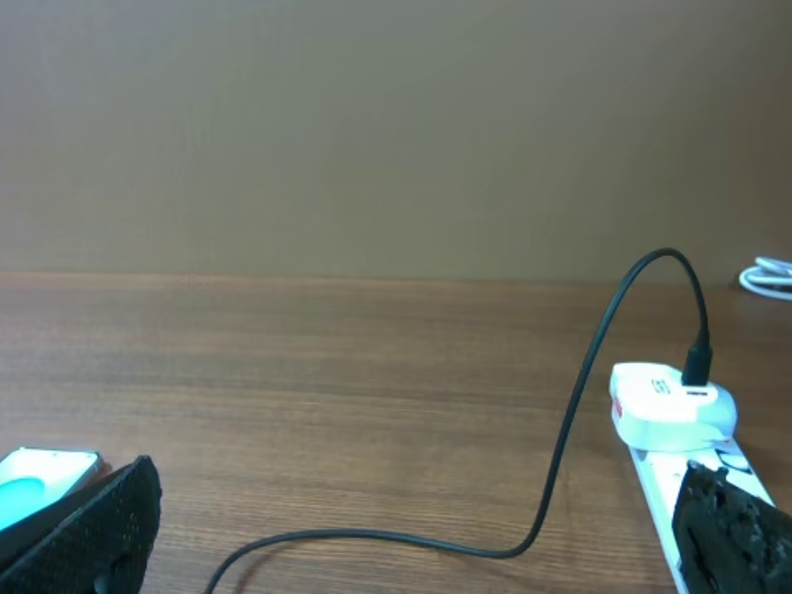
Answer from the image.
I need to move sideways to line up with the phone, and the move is 25 cm left.
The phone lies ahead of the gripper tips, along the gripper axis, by 19 cm.
